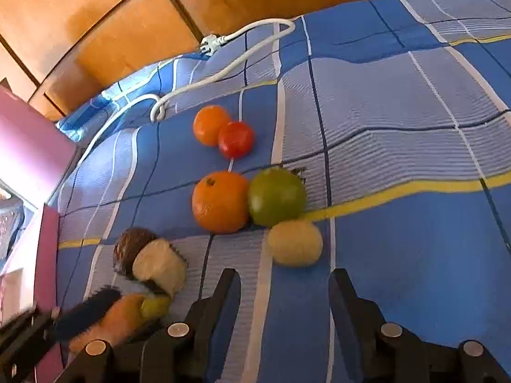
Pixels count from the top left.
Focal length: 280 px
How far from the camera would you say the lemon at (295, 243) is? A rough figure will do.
0.14 m
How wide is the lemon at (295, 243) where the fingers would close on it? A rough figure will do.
0.03 m
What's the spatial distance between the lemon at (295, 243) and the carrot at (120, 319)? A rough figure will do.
0.11 m
